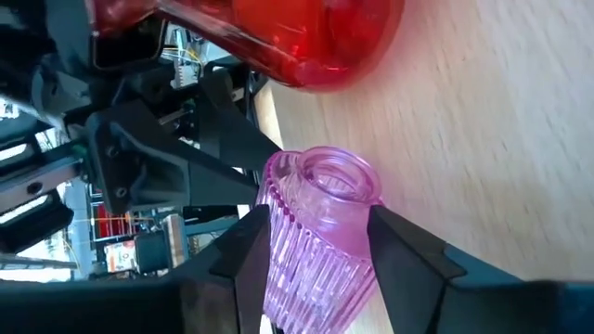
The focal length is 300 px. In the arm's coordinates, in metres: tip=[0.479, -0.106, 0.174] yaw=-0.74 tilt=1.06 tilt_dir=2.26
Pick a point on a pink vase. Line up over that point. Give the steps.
Pink vase: pixel (320, 189)
Where the gripper would land: (342, 211)
Gap right in the picture ≈ -0.010 m
Gap up in the picture ≈ 0.006 m
Picture right, in the arm's axes = (cos(yaw), sin(yaw)) = (cos(-0.74), sin(-0.74)) = (0.738, -0.674)
Picture up, in the arm's axes = (-sin(yaw), cos(yaw)) = (0.674, 0.738)
Move = gap right × picture right + gap up × picture up = -0.010 × (0.738, -0.674) + 0.006 × (0.674, 0.738) = (-0.003, 0.011) m
New position = tip + move = (0.479, -0.106) + (-0.003, 0.011) = (0.476, -0.095) m
Length of the move = √((-0.003)² + 0.011²) = 0.011 m
Lined up to begin with (within 0.02 m)? 0.011 < 0.02, so yes
